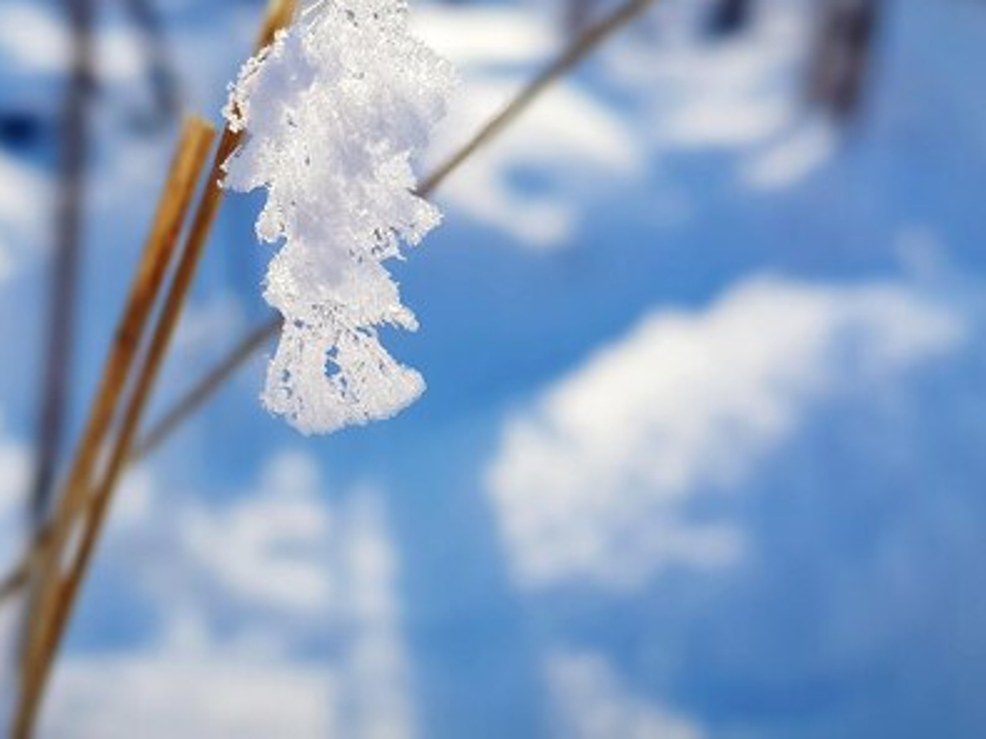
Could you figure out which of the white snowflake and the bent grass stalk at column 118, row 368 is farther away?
The bent grass stalk.
